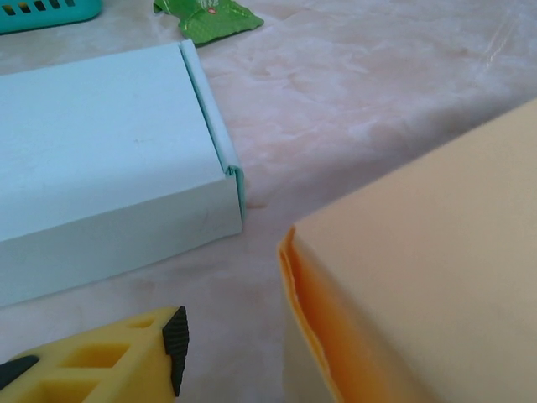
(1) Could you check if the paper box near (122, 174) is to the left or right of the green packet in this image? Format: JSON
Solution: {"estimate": "left"}
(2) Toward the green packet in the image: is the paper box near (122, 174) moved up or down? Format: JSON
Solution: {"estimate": "up"}
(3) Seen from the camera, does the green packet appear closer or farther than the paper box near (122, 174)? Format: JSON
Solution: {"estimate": "farther"}
